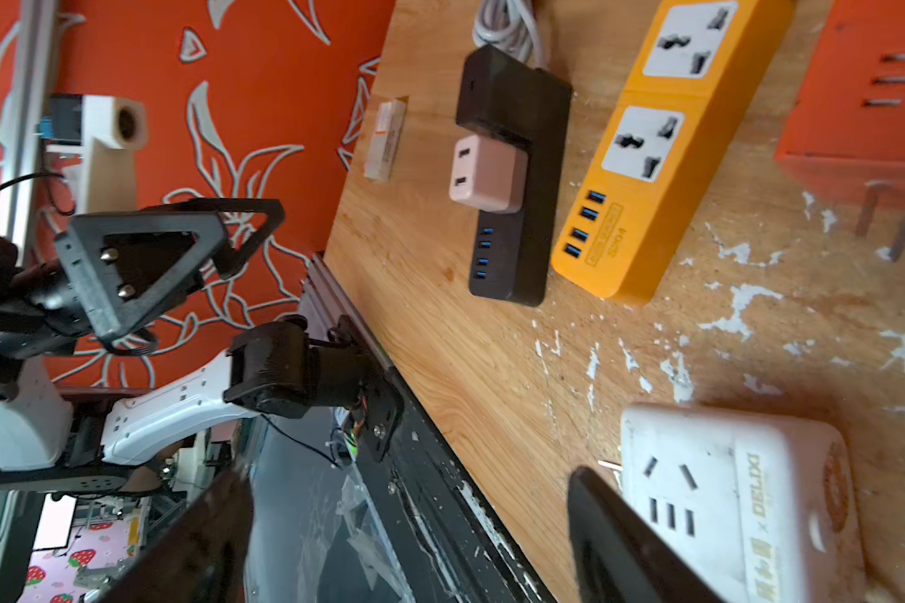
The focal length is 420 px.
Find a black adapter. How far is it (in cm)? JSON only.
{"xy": [515, 103], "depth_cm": 28.1}
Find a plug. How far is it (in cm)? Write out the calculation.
Location: (490, 163)
Edges: (452, 168), (524, 179)
Span in the image = √((524 − 452)² + (179 − 168)²) = 73 px
True span ≈ 5.0 cm
Distance from the camera = focal length × true span / span in the image = 420 × 5.0 / 73 = 28.8 cm
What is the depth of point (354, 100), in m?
0.718
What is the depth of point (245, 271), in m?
0.729
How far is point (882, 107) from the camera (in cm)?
12.5
